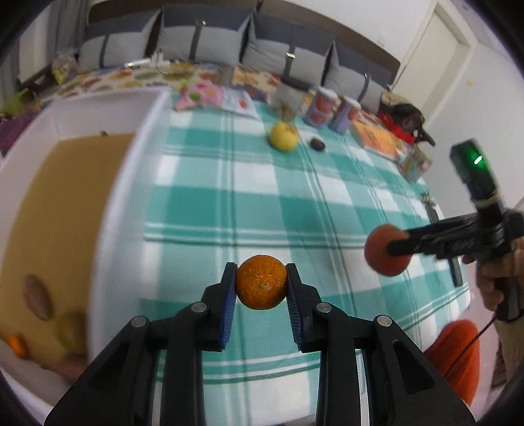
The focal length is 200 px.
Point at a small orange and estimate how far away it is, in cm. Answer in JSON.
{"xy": [261, 286], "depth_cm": 10.1}
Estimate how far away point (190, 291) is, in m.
0.221
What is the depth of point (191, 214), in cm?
28.1
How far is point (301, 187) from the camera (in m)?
0.375
